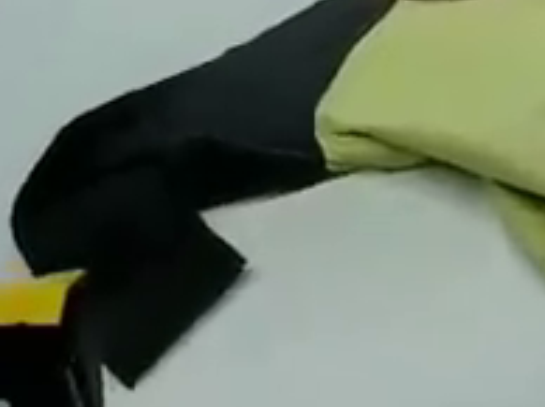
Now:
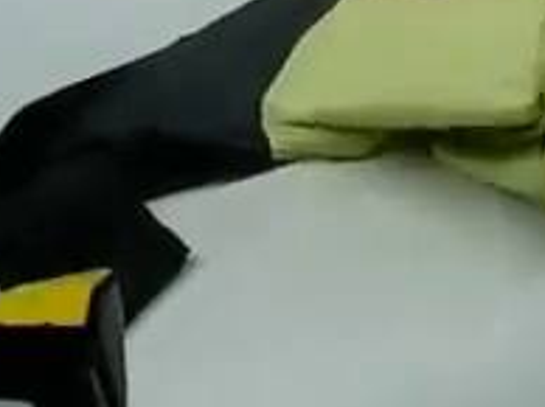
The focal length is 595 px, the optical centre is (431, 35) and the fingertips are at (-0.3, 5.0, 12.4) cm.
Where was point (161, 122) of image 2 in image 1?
[215, 133]
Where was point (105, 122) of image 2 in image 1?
[158, 132]
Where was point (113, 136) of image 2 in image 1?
[167, 146]
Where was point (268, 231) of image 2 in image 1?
[323, 241]
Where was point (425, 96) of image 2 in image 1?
[478, 107]
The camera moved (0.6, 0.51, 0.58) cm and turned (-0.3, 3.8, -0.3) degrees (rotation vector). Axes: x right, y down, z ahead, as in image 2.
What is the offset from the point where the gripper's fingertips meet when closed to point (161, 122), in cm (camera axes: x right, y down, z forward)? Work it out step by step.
In image 1: (215, 133)
Lens distortion: too large to triangulate
Depth by eye ~ 31.4 cm
Right of the camera ~ -15.5 cm
Down from the camera ~ 5.0 cm
Offset = (right, down, depth) - fingertips = (-15.5, 5.0, 31.4) - (-0.3, 5.0, 12.4) = (-15.2, 0.0, 19.0) cm
Would the fingertips close on that exact spot? no
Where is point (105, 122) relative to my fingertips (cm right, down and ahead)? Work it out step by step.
In image 1: (158, 132)
Lens distortion: too large to triangulate
Depth by eye ~ 30.3 cm
Right of the camera ~ -18.8 cm
Down from the camera ~ 5.0 cm
Offset = (right, down, depth) - fingertips = (-18.8, 5.0, 30.3) - (-0.3, 5.0, 12.4) = (-18.5, 0.0, 17.9) cm
Would the fingertips close on that exact spot? no
